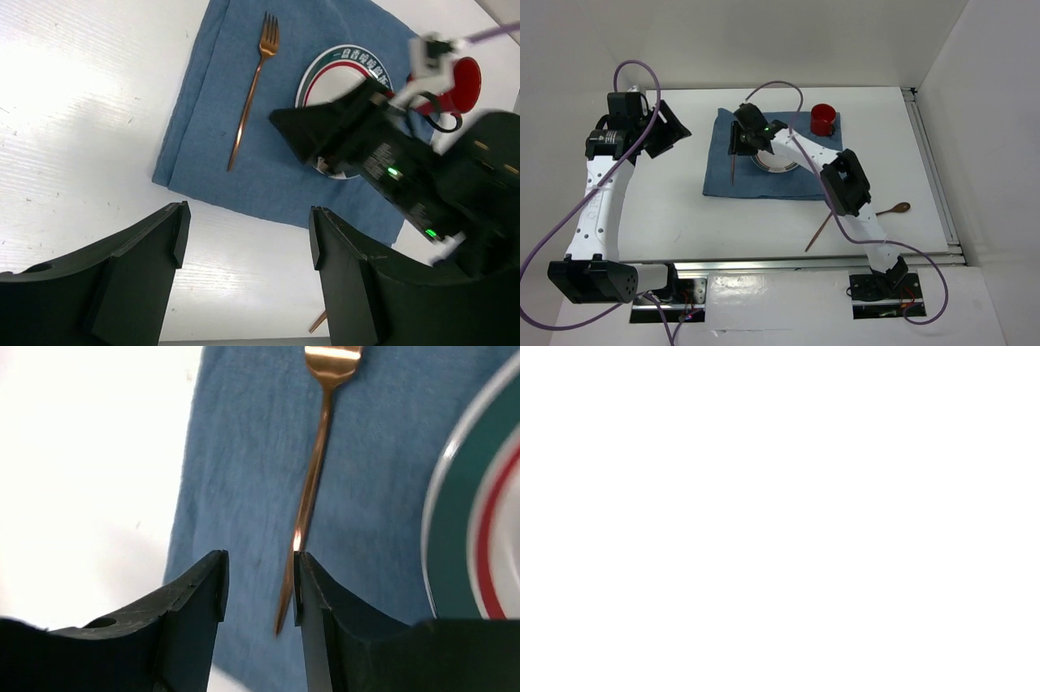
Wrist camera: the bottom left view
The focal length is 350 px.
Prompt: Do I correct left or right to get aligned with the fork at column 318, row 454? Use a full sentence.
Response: Relative to the gripper, the fork at column 318, row 454 is on the right.

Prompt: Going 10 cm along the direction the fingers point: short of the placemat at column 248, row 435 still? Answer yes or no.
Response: No

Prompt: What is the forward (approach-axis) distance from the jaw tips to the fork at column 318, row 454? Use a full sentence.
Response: The along-axis distance from the fingertips to the fork at column 318, row 454 works out to 6.4 cm.

